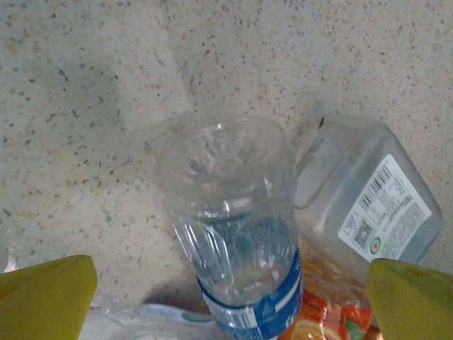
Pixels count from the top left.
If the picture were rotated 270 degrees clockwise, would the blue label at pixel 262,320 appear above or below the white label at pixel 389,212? below
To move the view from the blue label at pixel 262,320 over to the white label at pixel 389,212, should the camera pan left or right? right
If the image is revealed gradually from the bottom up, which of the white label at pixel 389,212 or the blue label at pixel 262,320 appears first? the blue label
